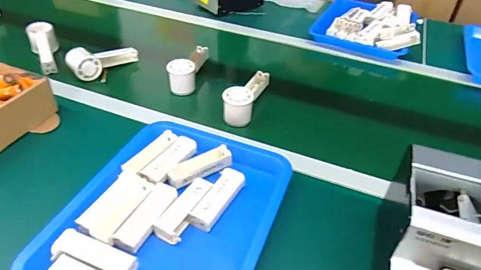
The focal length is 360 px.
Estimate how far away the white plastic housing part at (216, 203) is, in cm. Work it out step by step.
Edges: (238, 171), (195, 227)
Real span ≈ 10.1 cm
Span in pixels = √((238 - 195)² + (227 - 171)²) = 71 px
Distance from the camera = focal length × real span / span in pixels = 360 × 10.1 / 71 = 51.2 cm
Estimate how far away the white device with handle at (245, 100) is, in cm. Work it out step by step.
Edges: (259, 70), (231, 126)
Real span ≈ 12.6 cm
Span in pixels = √((259 - 231)² + (126 - 70)²) = 63 px
Distance from the camera = focal length × real span / span in pixels = 360 × 12.6 / 63 = 72.0 cm
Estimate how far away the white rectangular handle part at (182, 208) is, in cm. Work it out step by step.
Edges: (198, 177), (163, 240)
Real span ≈ 10.2 cm
Span in pixels = √((198 - 163)² + (240 - 177)²) = 72 px
Distance from the camera = focal length × real span / span in pixels = 360 × 10.2 / 72 = 51.0 cm
